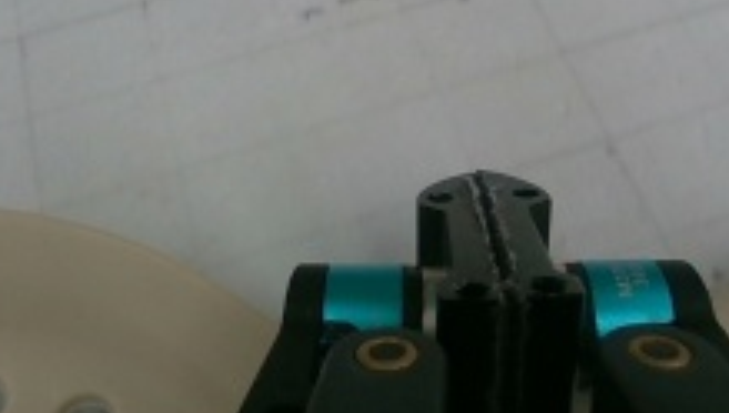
Please tell me the depth of the spot at (191, 31) as seen from the camera. Report lengths in centimeters.
13.8
how much behind the spot at (494, 198) is the spot at (381, 228)
Report lengths in centimeters.
2.4
Work out how far the spot at (570, 234) is from the spot at (34, 181). Report lengths in centimeters.
9.0
the depth at the spot at (570, 234)? Report lengths in centimeters.
11.3
Distance between the spot at (128, 154) and the spot at (577, 124) please
Report lengths in centimeters.
7.7
Is the camera more than 19 cm away from the spot at (577, 124)?
no
Depth to the spot at (34, 181), please. Report lengths in centimeters.
12.7
Checking: how far is the spot at (381, 228) from the spot at (191, 31)? Report lengths in centimeters.
5.5
